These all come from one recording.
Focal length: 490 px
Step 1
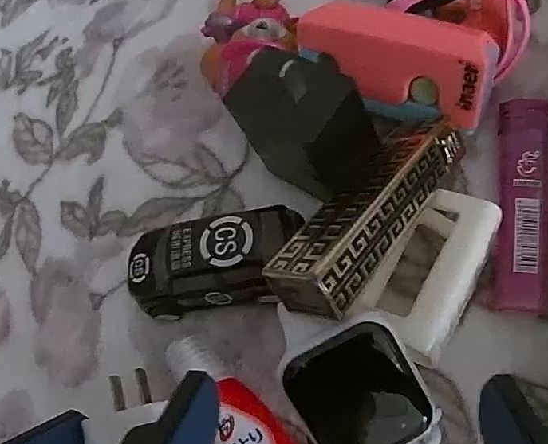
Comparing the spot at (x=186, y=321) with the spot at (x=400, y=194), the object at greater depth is the spot at (x=186, y=321).
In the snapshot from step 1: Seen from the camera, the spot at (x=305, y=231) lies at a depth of 136 mm.
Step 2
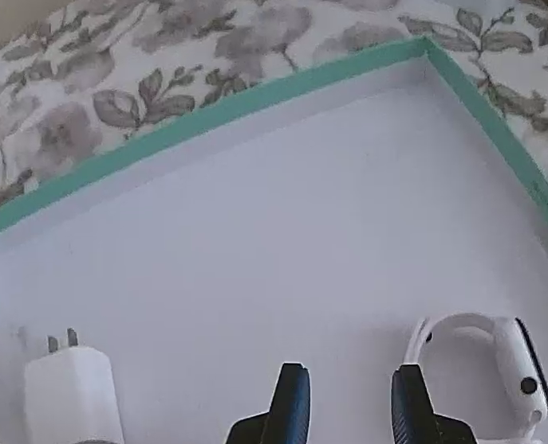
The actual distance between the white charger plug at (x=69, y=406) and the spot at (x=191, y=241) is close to 99 mm.
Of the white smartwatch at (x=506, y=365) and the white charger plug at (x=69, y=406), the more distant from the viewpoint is the white charger plug.
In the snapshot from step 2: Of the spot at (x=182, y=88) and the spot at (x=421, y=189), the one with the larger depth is the spot at (x=182, y=88).
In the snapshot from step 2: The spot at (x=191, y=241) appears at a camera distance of 241 mm.
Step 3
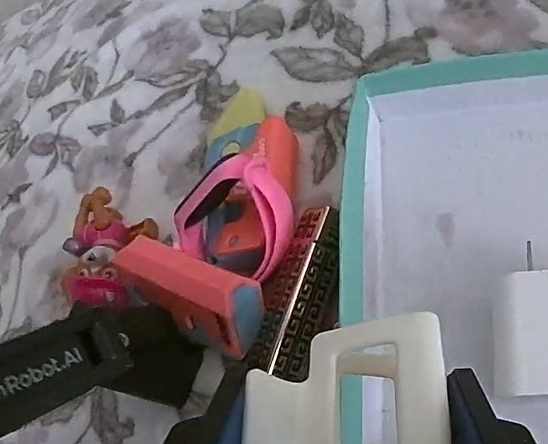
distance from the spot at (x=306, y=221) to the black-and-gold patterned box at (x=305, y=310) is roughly 37 mm
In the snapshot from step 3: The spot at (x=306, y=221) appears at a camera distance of 203 mm.
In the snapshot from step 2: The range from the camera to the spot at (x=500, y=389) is 168 mm.
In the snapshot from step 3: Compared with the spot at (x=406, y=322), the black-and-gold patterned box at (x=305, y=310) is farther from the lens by 73 mm.
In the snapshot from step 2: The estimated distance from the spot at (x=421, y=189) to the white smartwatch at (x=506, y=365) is 101 mm.
